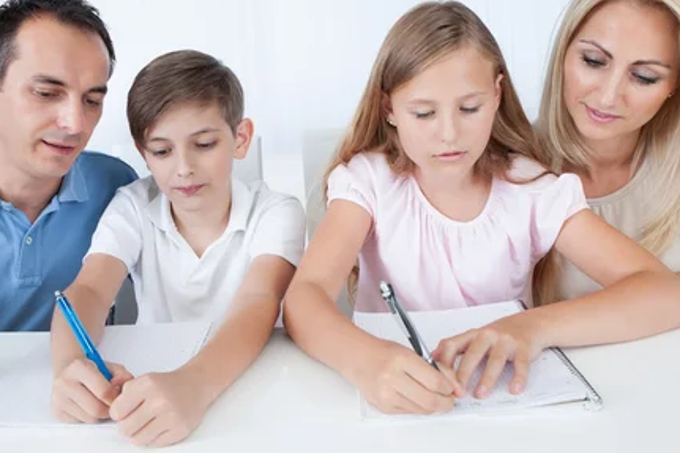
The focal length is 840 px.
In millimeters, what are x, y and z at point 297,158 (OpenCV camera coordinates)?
(-116, -184, 2261)

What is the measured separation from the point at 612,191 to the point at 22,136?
1045 mm

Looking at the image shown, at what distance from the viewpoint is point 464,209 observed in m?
1.41

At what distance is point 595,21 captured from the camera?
57.1 inches

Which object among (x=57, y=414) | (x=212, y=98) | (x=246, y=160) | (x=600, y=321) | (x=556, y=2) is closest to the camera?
(x=57, y=414)

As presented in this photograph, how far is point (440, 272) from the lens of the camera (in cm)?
140

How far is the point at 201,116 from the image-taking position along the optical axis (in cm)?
137

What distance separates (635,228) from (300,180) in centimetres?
82

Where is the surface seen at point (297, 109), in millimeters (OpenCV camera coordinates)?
(-202, -552, 3937)

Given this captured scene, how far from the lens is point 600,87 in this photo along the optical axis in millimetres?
1441

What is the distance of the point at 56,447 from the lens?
0.82 meters

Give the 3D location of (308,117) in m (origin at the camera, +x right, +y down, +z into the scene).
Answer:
(-0.15, -0.52, 3.95)

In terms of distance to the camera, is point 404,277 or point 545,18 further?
point 545,18

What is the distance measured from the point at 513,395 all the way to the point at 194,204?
69 centimetres

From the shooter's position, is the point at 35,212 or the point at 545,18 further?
the point at 545,18

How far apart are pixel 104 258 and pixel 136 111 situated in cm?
25

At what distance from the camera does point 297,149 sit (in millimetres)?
3955

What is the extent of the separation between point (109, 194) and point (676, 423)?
41.7 inches

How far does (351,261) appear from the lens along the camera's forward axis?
50.6 inches

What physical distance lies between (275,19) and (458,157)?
107 inches

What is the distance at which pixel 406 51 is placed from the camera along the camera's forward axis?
128cm

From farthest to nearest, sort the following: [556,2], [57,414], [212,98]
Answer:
[556,2], [212,98], [57,414]

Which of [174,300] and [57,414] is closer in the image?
[57,414]
